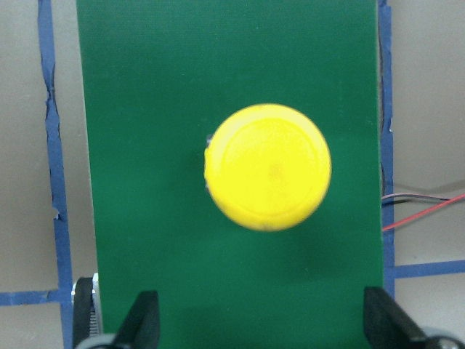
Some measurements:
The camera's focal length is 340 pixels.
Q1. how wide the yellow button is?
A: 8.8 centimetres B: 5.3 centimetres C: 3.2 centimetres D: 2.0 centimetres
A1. B: 5.3 centimetres

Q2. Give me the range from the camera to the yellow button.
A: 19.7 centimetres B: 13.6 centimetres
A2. B: 13.6 centimetres

